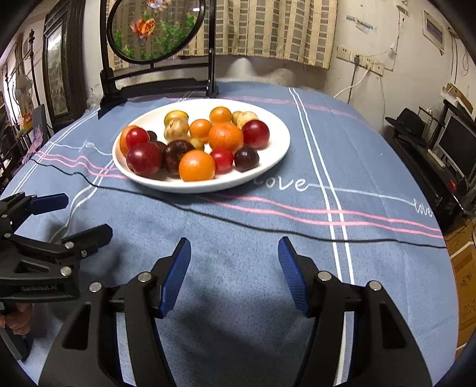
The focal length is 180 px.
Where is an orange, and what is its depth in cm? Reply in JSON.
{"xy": [197, 164], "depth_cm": 17.2}
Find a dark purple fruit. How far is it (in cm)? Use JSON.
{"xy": [247, 159], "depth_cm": 20.3}
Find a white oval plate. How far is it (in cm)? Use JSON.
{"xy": [197, 109], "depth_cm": 32.6}
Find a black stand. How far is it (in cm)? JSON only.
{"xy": [114, 97], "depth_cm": 42.9}
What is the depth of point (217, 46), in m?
0.717
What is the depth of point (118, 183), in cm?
20.3
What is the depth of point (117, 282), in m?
0.121
